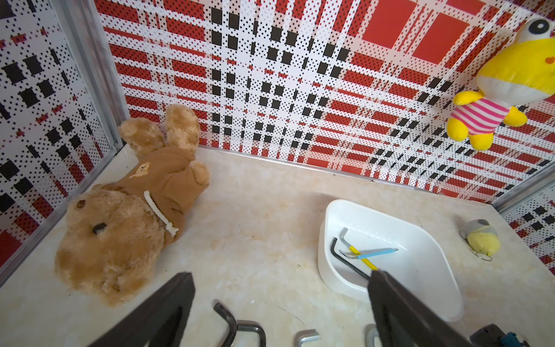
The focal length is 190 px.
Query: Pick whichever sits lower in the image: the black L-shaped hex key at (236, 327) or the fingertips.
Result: the black L-shaped hex key at (236, 327)
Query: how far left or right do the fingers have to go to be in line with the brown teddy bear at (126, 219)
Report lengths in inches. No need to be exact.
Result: left: 8 in
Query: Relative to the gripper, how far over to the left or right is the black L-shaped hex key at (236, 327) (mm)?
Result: left: 62 mm
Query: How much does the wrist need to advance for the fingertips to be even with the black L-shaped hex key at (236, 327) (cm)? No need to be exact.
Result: ~9 cm
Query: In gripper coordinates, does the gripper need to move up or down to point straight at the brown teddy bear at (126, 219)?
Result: down
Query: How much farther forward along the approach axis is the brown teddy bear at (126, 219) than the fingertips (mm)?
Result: ~134 mm
